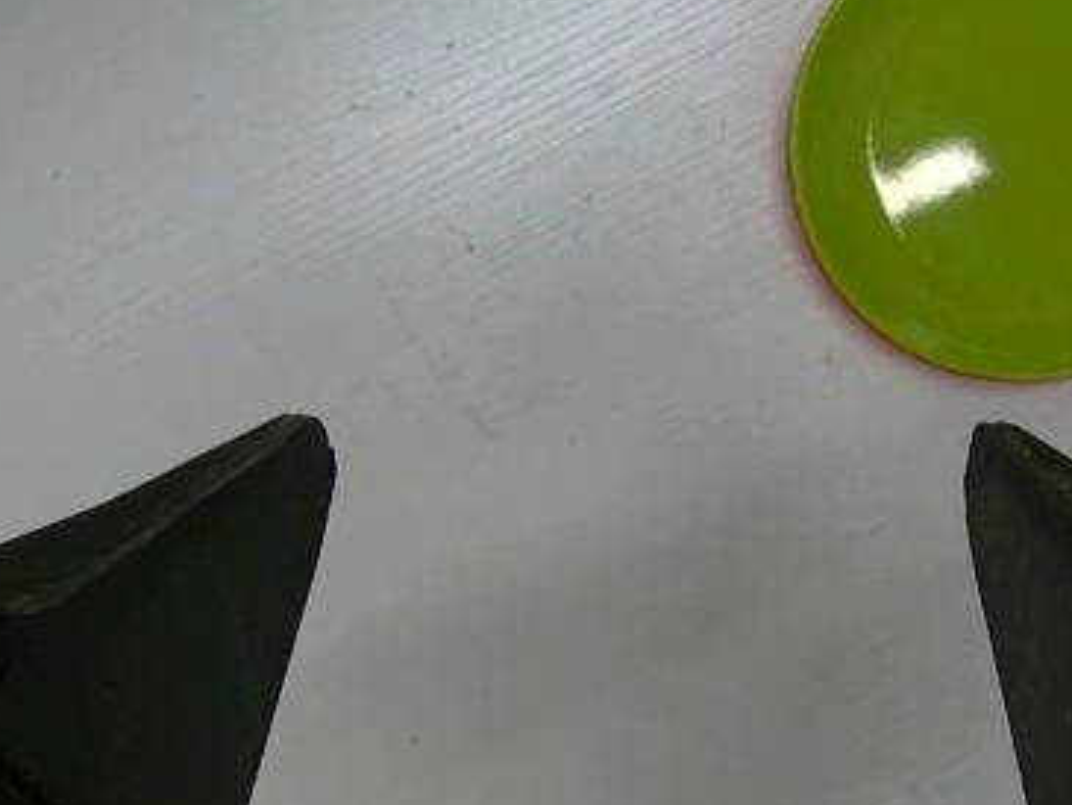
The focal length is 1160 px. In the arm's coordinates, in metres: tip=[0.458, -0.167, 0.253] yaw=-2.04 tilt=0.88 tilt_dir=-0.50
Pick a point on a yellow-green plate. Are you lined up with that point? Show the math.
Yellow-green plate: pixel (1029, 116)
Where the gripper would land if it went straight down: (643, 361)
Gap right in the image ≈ 0.126 m
Gap up in the image ≈ 0.082 m
Image right, in the arm's axes = (cos(yaw), sin(yaw)) = (cos(-2.04), sin(-2.04)) = (-0.452, -0.892)
Image up, in the arm's axes = (-sin(yaw), cos(yaw)) = (0.892, -0.452)
Move = gap right × image right + gap up × image up = 0.126 × (-0.452, -0.892) + 0.082 × (0.892, -0.452) = (0.016, -0.149) m
Target = tip + move = (0.458, -0.167) + (0.016, -0.149) = (0.474, -0.316) m
Distance to move = √(0.016² + (-0.149)²) = 0.150 m
Lined up (within 0.02 m)? 0.150 ≥ 0.02, so no
